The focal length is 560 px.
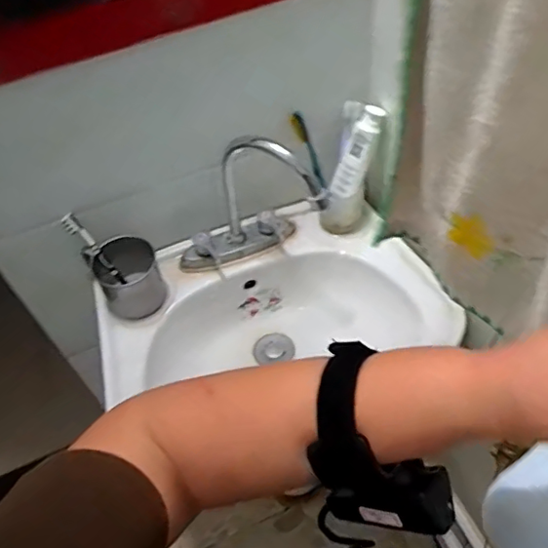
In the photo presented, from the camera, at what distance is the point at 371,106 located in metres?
0.79

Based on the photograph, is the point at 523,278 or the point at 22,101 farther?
the point at 22,101

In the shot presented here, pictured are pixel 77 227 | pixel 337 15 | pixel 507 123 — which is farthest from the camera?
pixel 77 227

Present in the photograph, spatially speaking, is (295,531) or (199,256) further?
(295,531)

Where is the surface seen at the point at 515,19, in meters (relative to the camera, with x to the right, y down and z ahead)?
(0.132, -0.138, 0.307)

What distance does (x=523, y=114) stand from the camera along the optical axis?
0.33m

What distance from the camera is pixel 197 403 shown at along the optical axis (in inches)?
12.39

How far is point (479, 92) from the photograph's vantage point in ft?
1.21

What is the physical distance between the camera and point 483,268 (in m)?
0.45

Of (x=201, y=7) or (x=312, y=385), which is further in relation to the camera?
(x=201, y=7)

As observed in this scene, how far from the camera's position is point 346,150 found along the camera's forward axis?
0.82 m

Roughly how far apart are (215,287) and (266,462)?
1.883 ft

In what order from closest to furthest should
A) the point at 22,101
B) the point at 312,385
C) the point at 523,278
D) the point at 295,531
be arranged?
the point at 312,385
the point at 523,278
the point at 22,101
the point at 295,531

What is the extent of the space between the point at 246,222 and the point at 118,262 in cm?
20.5

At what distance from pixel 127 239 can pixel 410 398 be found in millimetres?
632

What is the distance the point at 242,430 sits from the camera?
30.3 cm

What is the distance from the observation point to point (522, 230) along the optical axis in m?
0.39

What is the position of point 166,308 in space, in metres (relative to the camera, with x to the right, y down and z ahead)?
(-0.161, 0.052, 0.841)

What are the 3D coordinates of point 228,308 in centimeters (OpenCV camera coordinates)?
(-7.2, 5.5, 89.5)

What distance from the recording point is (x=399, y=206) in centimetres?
53.6

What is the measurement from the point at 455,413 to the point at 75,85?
57.5cm

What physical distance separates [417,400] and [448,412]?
15 mm

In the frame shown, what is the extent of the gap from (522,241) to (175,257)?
0.58 metres
